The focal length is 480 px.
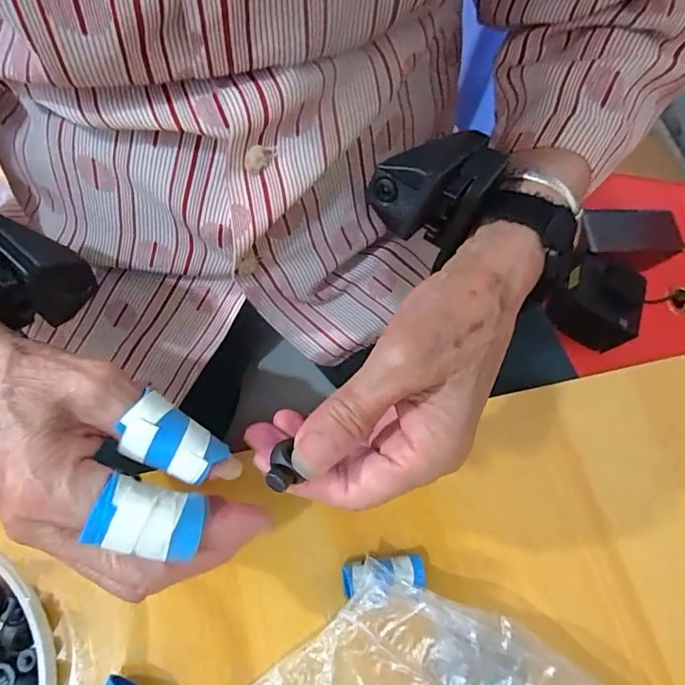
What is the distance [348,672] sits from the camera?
0.730 ft

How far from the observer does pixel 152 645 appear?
22.2 cm

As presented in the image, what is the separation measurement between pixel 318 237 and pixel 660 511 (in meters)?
0.258

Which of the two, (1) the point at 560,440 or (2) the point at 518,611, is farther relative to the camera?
(1) the point at 560,440

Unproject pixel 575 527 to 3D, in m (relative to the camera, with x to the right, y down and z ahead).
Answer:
(0.130, 0.106, 0.284)

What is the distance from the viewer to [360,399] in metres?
0.185

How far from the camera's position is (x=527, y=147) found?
0.252m

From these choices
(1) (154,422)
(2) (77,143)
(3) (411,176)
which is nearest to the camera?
(1) (154,422)

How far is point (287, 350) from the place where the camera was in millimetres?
424

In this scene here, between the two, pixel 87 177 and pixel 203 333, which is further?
pixel 203 333

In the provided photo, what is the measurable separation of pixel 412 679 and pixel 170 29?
30.1cm

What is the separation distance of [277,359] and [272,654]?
240mm

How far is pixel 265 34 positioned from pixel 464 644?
281 mm

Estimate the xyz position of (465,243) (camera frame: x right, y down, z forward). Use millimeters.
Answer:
(54, -44, 231)

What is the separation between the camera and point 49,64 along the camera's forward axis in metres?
0.187

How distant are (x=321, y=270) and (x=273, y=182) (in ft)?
0.250

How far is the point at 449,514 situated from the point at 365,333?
139mm

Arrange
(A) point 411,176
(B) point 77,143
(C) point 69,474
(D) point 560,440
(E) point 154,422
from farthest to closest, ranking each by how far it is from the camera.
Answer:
(D) point 560,440, (B) point 77,143, (A) point 411,176, (E) point 154,422, (C) point 69,474

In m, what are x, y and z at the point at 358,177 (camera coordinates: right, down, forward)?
(0.007, -0.096, 0.293)

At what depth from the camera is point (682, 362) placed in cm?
33.7

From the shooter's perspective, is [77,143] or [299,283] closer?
[77,143]

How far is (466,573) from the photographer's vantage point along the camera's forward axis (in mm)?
265

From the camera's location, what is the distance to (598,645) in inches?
10.25
